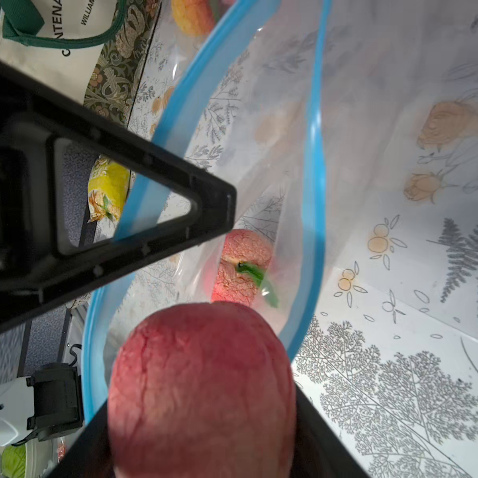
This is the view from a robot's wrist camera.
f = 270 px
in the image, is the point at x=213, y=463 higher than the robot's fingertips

No

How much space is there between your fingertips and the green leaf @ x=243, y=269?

Roughly 15.6 cm

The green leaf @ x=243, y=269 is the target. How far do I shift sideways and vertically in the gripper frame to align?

Right by 3.6 cm / down by 4.3 cm

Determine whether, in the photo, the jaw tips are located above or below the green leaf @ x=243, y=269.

Below

